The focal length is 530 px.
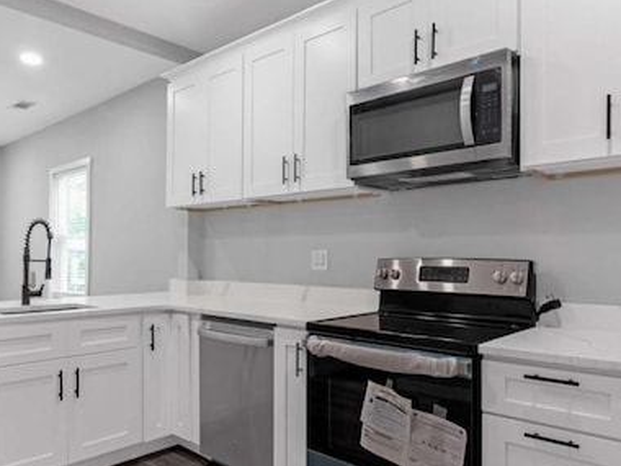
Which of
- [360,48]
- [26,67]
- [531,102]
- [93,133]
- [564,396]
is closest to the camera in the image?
[564,396]

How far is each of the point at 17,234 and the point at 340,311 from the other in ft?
17.2

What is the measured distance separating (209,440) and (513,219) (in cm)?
191

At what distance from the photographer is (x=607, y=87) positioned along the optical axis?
2.00 m

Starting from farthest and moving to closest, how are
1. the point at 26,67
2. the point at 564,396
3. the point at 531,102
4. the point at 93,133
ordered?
the point at 93,133
the point at 26,67
the point at 531,102
the point at 564,396

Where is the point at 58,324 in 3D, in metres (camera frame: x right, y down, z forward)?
(-1.27, 0.46, 2.55)

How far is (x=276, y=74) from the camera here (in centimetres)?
301

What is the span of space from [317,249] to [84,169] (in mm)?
3151

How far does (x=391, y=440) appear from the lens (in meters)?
2.01

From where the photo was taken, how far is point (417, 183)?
2702mm

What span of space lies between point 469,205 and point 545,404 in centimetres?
111

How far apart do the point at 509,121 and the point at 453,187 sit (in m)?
0.61

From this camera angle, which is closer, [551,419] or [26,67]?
[551,419]

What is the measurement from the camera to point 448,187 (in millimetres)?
2726

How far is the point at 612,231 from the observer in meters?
2.28

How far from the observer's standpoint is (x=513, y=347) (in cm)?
183

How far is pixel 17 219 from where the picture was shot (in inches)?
253

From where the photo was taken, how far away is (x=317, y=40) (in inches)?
111

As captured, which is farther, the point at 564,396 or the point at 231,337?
the point at 231,337

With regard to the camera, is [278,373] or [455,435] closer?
[455,435]

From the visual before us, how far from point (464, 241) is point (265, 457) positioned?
56.1 inches

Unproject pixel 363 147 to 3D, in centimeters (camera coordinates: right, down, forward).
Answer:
(24, -39, 255)

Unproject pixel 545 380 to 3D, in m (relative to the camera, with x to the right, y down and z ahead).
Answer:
(0.74, 0.47, 1.77)
